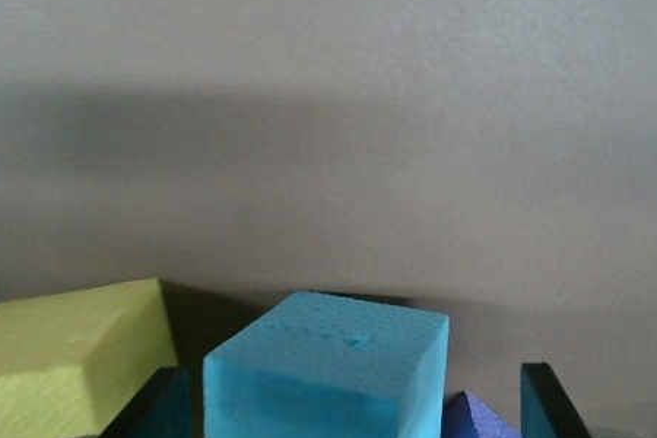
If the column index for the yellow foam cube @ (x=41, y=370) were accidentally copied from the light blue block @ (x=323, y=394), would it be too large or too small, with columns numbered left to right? too large
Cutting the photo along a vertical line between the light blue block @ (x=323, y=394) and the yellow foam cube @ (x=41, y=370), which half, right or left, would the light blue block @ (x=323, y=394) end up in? right
